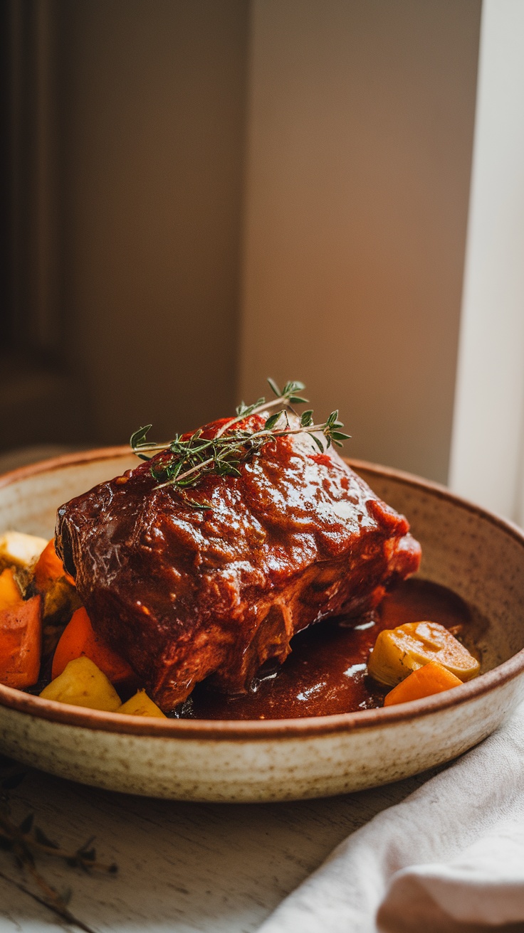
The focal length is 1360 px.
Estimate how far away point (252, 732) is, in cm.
40.5
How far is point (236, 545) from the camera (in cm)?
46.0
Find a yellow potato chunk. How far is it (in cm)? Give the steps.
Position in the image: (418, 652)
Edge pixels: (371, 654), (475, 658)
Span in the image = sqrt((475 - 371)**2 + (658 - 654)**2) = 104 px
Physical span ~ 3.8 cm
Distance = focal length * physical span / span in the image = 1360 * 3.8 / 104 = 49.7 cm
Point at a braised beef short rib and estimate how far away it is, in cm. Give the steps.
Position in the image: (230, 562)
Edge pixels: (81, 595), (406, 523)
Span in the image = sqrt((406 - 81)**2 + (595 - 523)**2) = 333 px
Physical span ~ 11.4 cm
Distance = focal length * physical span / span in the image = 1360 * 11.4 / 333 = 46.6 cm
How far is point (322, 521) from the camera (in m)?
0.48
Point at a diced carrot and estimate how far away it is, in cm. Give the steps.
Position in the image: (89, 648)
Edge pixels: (63, 633), (132, 678)
Span in the image = sqrt((132 - 63)**2 + (678 - 633)**2) = 82 px
Physical span ~ 2.8 cm
Distance = focal length * physical span / span in the image = 1360 * 2.8 / 82 = 46.4 cm
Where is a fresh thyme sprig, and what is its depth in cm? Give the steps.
Position in the image: (233, 442)
Edge pixels: (150, 468), (337, 410)
Span in the image = sqrt((337 - 150)**2 + (468 - 410)**2) = 196 px
Physical span ~ 7.1 cm
Distance = focal length * physical span / span in the image = 1360 * 7.1 / 196 = 49.3 cm
